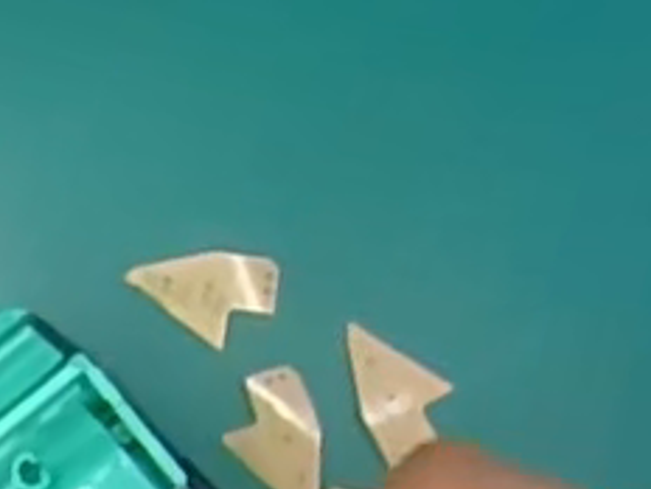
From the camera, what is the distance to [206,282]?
290mm

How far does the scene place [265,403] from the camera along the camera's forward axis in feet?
0.94

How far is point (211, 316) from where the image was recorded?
29.0 centimetres

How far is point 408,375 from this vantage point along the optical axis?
0.29 meters

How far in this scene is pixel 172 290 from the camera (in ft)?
0.95

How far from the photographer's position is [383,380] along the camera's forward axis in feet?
0.95

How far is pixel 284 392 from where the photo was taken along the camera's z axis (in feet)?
0.94
